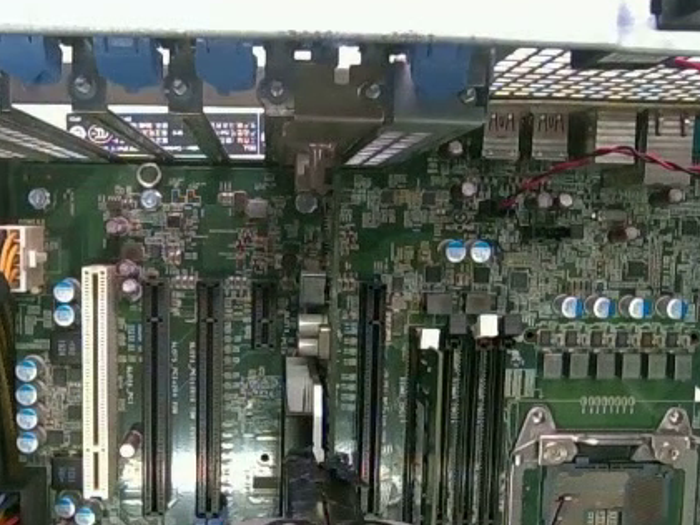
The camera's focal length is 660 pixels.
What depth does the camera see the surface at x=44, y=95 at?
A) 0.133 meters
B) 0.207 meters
A
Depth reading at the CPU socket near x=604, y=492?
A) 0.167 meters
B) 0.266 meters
B
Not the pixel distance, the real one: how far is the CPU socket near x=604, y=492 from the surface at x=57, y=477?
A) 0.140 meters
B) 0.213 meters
B
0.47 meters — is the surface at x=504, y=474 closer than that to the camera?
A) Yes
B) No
A
